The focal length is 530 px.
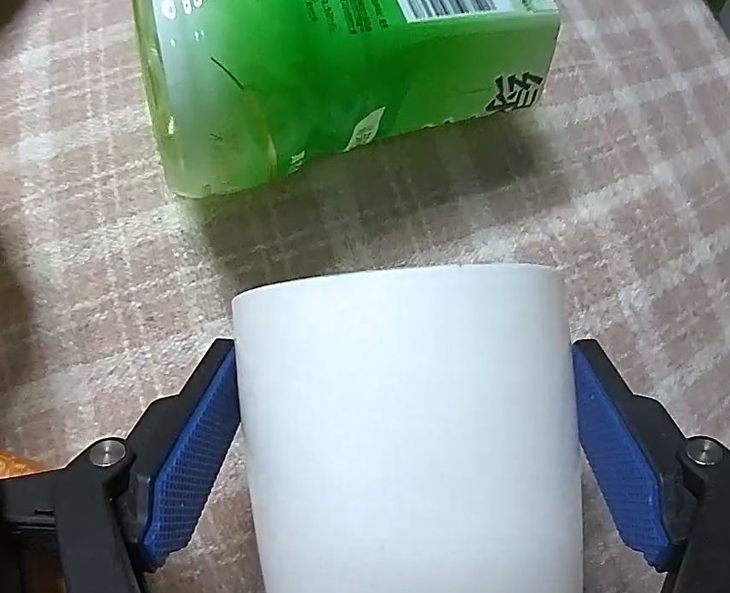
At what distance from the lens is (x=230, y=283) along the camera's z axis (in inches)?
5.95

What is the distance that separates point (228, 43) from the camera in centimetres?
9.8

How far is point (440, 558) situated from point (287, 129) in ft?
0.311

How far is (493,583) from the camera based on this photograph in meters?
0.083

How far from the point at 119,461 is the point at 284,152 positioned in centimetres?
7.9

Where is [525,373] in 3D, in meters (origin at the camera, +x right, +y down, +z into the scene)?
(0.027, 0.014, 0.088)

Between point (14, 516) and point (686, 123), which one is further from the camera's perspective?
point (686, 123)

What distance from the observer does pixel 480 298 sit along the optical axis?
3.38 inches

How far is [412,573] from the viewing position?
3.25 inches

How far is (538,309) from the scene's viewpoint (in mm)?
92

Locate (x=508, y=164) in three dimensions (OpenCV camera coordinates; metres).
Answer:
(0.052, -0.047, 0.179)

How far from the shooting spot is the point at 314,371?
0.087 meters

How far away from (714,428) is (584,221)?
0.103m

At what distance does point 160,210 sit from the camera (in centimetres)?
15.0

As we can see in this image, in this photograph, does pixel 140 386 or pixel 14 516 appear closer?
pixel 14 516

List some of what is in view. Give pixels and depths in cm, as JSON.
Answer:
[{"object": "white cup", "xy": [417, 495], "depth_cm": 8.2}]

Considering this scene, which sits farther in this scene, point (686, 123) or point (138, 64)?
point (686, 123)

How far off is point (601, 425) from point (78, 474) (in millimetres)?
93
